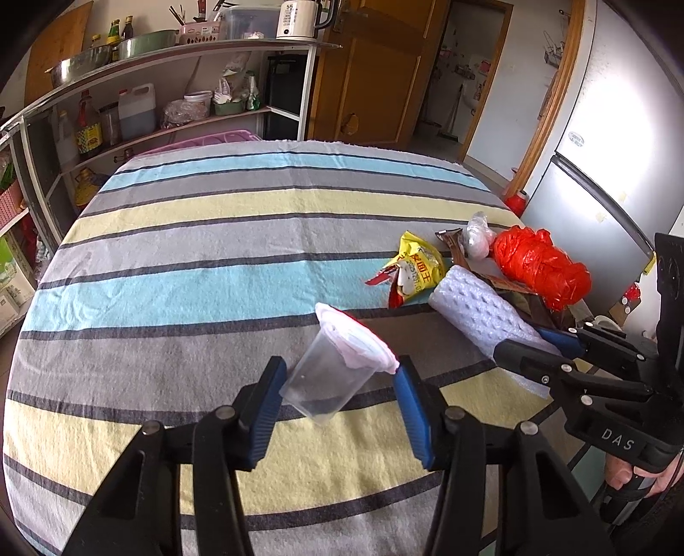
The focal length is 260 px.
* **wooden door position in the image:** (375, 77)
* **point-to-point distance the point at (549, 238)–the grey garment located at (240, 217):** no grey garment visible
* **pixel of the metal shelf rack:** (308, 93)
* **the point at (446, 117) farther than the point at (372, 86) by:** 1771mm
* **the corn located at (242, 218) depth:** not visible
